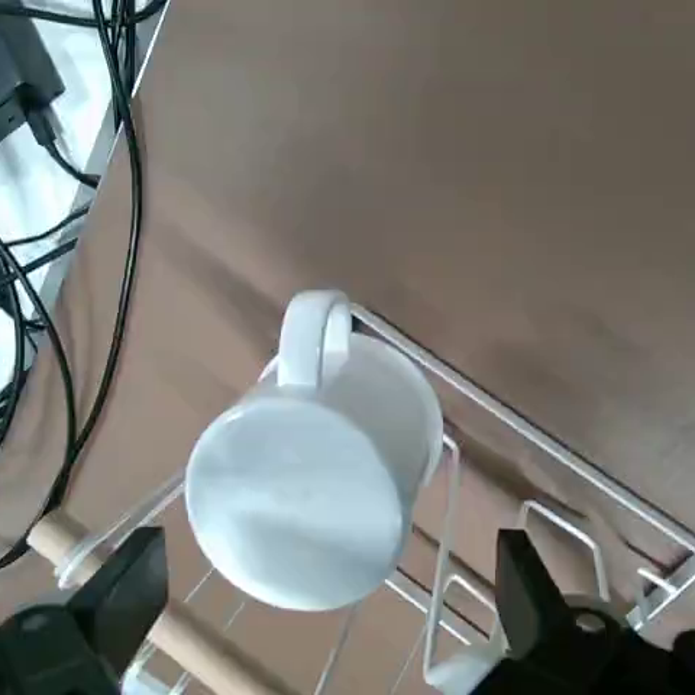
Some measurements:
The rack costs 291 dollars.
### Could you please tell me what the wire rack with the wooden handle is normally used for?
Holding or drying dishes

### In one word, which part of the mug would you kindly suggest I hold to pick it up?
Handle

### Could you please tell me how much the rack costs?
291 dollars

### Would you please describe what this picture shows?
A white mug rests upside down on a white wire rack with a wooden handle, on a brown surface with black cables to the left and dark gripper fingers at the bottom.

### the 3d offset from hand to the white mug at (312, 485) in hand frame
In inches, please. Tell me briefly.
To get to the white mug at (312, 485): 0.2 inches left, 0.6 inches up and 0.0 inches back.

